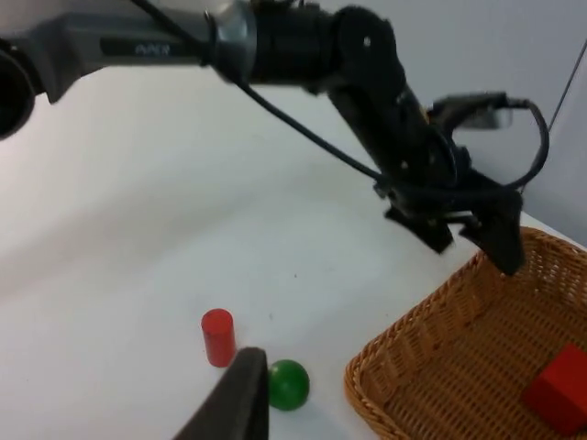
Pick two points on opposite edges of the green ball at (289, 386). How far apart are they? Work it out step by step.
Actual size: about 4.2 cm
Opposite edges: (289, 360), (289, 410)
Size in pixels = 410 - 360 = 50 px
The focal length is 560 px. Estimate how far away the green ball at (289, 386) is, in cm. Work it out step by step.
Distance = focal length * actual size / size in pixels = 560 * 4.2 / 50 = 47.0 cm
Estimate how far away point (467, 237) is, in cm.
46.7
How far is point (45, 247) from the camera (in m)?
0.647
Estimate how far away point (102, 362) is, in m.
0.546
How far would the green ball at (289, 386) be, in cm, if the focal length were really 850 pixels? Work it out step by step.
Distance = focal length * actual size / size in pixels = 850 * 4.2 / 50 = 71.4 cm
